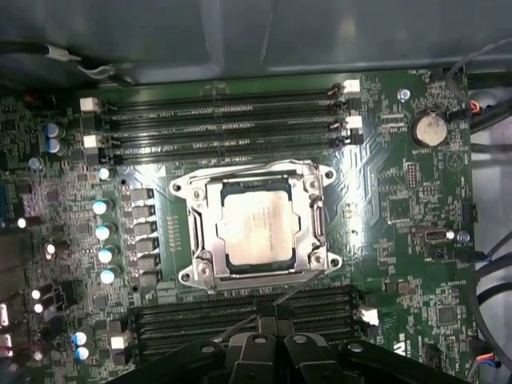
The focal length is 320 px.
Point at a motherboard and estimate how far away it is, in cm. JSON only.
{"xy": [166, 210], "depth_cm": 19.6}
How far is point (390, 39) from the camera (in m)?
0.161
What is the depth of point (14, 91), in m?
0.181
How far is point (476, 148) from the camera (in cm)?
21.9
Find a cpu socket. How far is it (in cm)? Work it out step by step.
Position in the image: (257, 218)
Endpoints: (190, 232), (324, 218)
Span in pixels = √((324 − 190)² + (232 − 218)²) = 135 px
Physical span ≈ 8.4 cm
Depth = focal length × physical span / span in pixels = 320 × 8.4 / 135 = 19.9 cm
